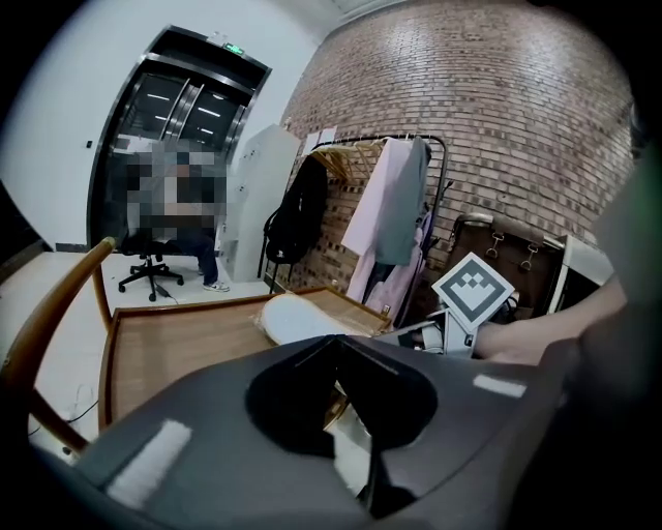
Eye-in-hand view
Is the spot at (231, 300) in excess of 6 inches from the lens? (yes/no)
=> Yes.
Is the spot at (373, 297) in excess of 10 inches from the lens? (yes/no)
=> Yes.
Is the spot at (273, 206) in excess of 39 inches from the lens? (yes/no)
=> Yes.
